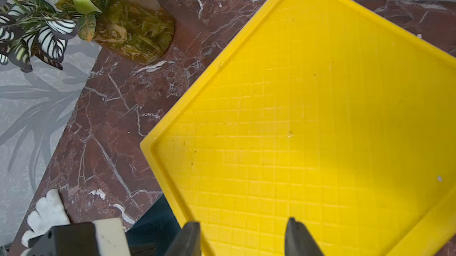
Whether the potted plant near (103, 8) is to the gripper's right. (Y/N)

N

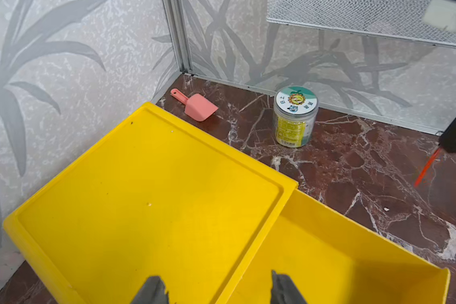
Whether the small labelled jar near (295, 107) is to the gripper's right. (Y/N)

Y

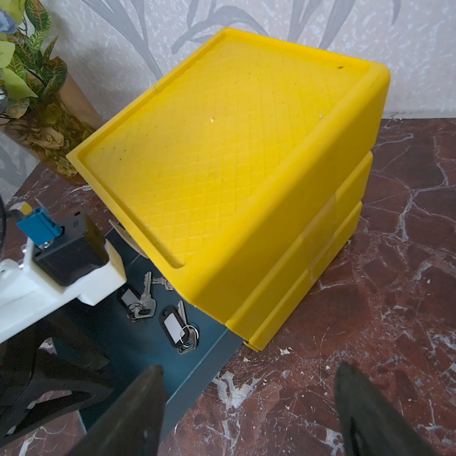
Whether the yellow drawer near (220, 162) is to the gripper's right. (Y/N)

N

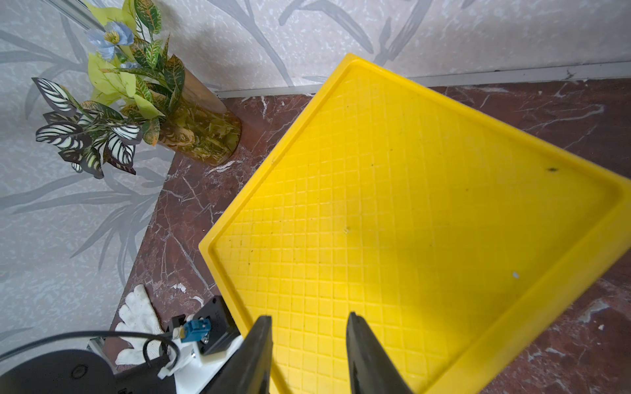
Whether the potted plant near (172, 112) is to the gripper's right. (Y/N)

N

